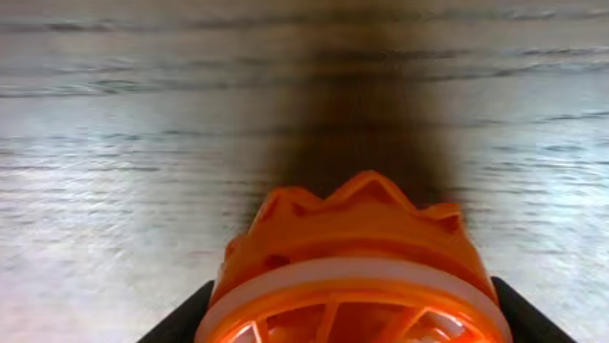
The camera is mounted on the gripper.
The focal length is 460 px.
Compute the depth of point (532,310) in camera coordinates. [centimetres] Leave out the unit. 7.4
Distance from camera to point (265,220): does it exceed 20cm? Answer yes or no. No.
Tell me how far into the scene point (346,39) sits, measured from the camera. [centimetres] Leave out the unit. 7.5
